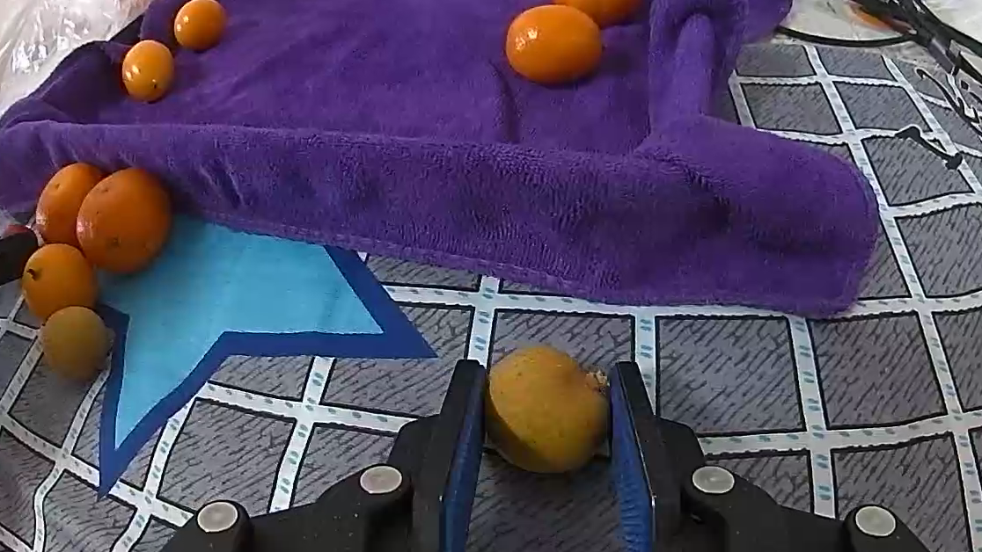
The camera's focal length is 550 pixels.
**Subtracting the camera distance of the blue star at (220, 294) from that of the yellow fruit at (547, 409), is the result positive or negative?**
Negative

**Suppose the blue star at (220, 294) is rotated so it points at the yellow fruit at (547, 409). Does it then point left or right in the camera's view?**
Right

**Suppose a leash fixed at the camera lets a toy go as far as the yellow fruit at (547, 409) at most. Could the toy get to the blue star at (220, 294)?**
No

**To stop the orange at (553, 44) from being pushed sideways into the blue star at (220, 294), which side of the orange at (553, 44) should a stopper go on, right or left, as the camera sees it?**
Left

